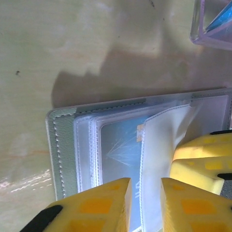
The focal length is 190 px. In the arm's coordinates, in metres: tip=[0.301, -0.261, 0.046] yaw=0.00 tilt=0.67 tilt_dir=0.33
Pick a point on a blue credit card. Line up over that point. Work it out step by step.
Blue credit card: pixel (117, 150)
Spot straight below the gripper: (124, 157)
Error right in the picture: about -0.005 m
Error up in the picture: about 0.007 m
Picture right, in the arm's axes = (cos(yaw), sin(yaw)) = (cos(0.00), sin(0.00)) = (1.000, 0.000)
Picture up, in the arm's axes = (-sin(yaw), cos(yaw)) = (0.000, 1.000)
Move = error right * picture right + error up * picture up = -0.005 * (1.000, 0.000) + 0.007 * (0.000, 1.000) = (-0.005, 0.007) m
New position = tip + move = (0.301, -0.261) + (-0.005, 0.007) = (0.296, -0.254) m
Length of the move = sqrt((-0.005)^2 + 0.007^2) = 0.009 m
Lined up before moving (within 0.02 m)? 0.009 < 0.02, so yes
